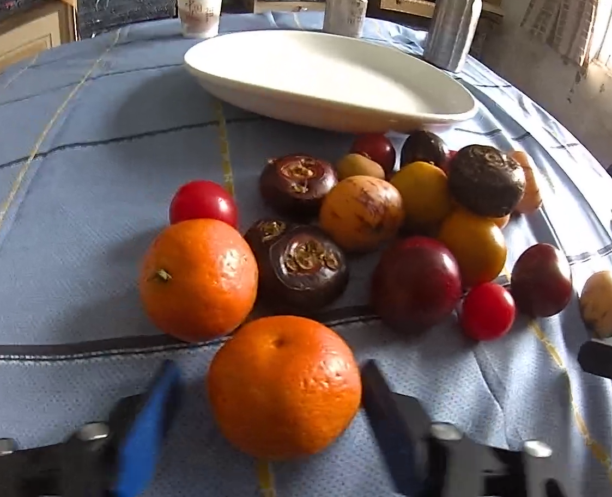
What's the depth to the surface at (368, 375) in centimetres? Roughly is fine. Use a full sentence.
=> From the viewpoint of this photo, the surface at (368, 375) is 10 centimeters away.
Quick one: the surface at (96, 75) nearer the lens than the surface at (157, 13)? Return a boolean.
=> True
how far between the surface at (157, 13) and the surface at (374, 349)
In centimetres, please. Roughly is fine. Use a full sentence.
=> The surface at (157, 13) and the surface at (374, 349) sit about 141 centimeters from each other.
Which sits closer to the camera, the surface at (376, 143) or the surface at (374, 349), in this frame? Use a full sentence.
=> Of the surface at (376, 143) and the surface at (374, 349), the camera is closer to the surface at (374, 349).
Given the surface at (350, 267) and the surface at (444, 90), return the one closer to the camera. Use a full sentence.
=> Of the surface at (350, 267) and the surface at (444, 90), the one in front from the camera's view is the surface at (350, 267).
